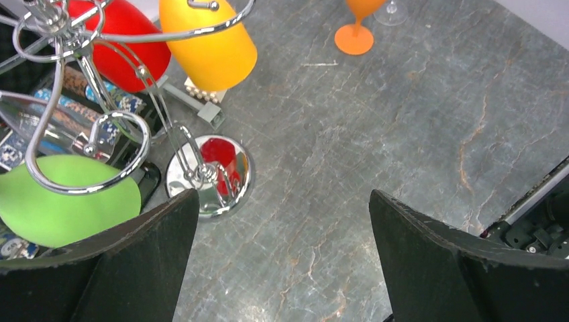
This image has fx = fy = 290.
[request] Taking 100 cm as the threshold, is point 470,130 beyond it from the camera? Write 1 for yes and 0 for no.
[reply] 0
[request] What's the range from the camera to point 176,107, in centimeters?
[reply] Point 176,107 sits about 52.8 cm away.
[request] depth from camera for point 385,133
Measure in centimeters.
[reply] Estimated at 49.0 cm.
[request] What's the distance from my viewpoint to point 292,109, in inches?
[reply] Close to 20.3 in.
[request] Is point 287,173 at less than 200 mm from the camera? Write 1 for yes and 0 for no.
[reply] 0
